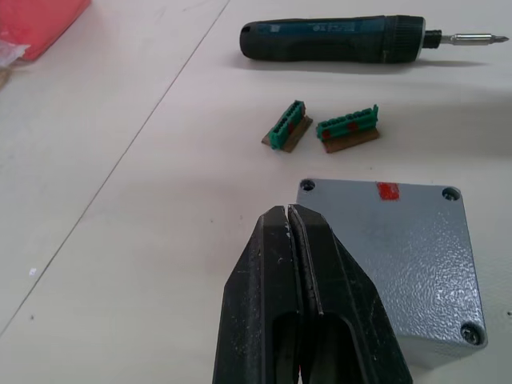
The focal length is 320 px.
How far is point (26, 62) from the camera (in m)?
0.433
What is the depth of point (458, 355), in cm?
12.3
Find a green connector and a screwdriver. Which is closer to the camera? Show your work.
Green connector: at (363, 120), depth: about 23.7 cm
Screwdriver: at (376, 39), depth: about 27.3 cm
Comparison: 23.7 < 27.3
Closer to the camera: green connector
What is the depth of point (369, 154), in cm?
24.2
